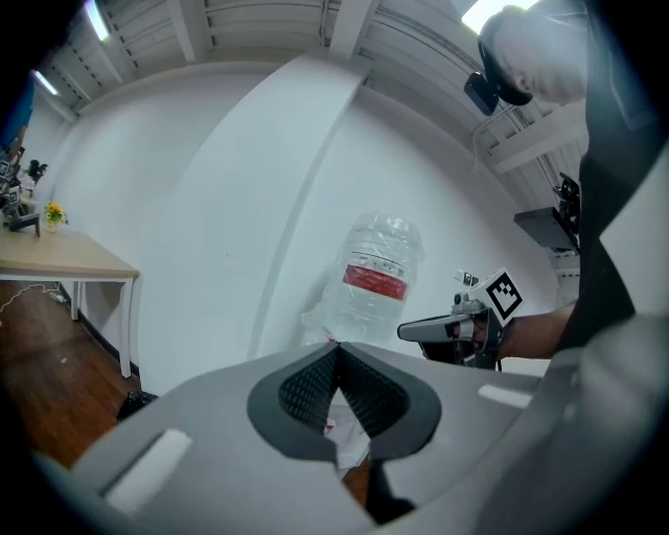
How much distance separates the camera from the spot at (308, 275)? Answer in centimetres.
85.6 centimetres.

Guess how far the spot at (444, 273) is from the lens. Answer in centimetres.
112.7 centimetres.

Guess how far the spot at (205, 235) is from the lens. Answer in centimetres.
47.7 centimetres.

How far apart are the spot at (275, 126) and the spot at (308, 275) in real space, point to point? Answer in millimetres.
781 millimetres.

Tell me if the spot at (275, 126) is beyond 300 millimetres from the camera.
Yes.

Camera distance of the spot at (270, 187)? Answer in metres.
0.557 metres.

